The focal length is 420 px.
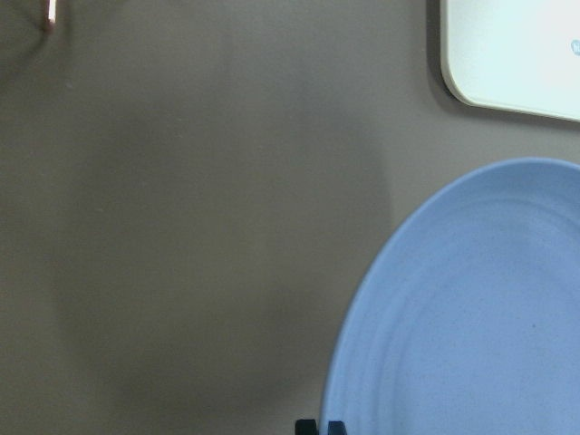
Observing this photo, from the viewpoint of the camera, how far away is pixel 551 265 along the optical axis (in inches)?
8.14

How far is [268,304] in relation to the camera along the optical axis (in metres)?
0.263

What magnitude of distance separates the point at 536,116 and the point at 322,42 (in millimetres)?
235

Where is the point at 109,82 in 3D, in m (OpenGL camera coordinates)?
(-0.095, 0.072, -0.222)

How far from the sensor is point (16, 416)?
20.1cm

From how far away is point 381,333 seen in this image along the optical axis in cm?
17.0

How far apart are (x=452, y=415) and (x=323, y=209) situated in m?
0.144

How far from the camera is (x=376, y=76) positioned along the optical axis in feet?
0.998

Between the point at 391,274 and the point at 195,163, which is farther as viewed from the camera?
the point at 195,163

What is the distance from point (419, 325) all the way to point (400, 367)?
0.064ft

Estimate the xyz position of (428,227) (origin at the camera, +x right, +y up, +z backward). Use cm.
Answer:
(5.6, -0.3, -17.2)

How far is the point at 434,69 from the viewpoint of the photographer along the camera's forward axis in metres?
0.330

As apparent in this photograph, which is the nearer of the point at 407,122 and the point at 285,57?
the point at 285,57

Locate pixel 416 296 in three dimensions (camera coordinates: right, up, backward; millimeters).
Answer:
(54, -33, -180)

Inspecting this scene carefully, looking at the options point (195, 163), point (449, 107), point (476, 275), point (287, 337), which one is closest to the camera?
point (476, 275)

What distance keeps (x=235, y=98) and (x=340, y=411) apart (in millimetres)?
182

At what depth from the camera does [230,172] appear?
25.3cm

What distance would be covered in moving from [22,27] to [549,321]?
295 millimetres

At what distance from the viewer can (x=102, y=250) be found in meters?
0.220

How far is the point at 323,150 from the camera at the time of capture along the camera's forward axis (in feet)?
0.929

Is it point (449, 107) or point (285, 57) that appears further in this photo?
point (449, 107)

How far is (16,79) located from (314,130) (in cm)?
16.8

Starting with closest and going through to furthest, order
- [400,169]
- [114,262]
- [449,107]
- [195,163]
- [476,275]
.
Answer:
[476,275], [114,262], [195,163], [400,169], [449,107]
